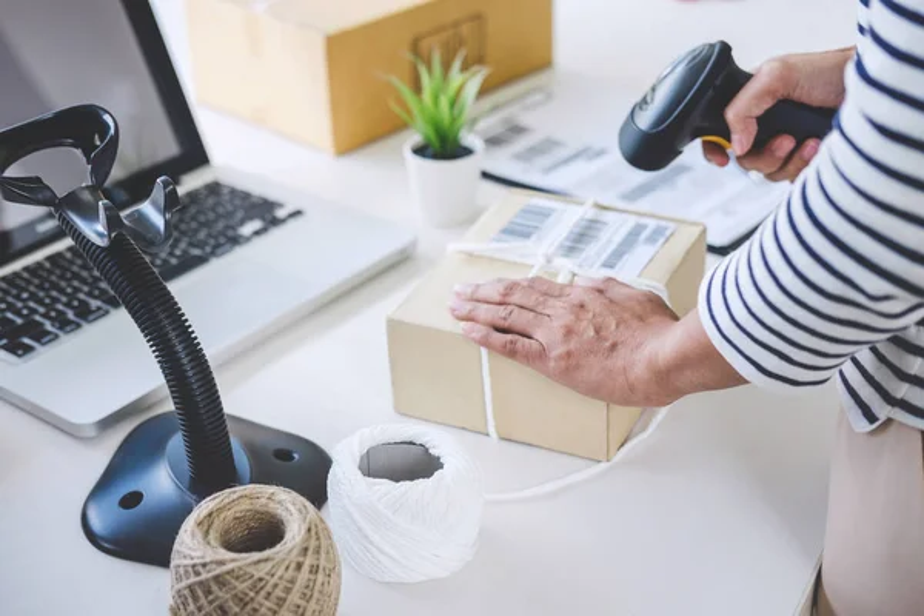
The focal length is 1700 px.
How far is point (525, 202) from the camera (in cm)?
124.3
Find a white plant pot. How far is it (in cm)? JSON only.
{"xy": [445, 184], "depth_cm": 136.0}
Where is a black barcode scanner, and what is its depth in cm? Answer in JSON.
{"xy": [704, 110], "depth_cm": 119.7}
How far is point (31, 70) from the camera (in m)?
1.278
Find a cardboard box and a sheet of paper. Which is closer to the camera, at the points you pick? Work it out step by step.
Cardboard box: at (515, 385), depth ≈ 111.0 cm
Sheet of paper: at (599, 173), depth ≈ 145.0 cm
Comparison: 111.0 < 145.0
Answer: cardboard box
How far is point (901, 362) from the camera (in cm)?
97.5
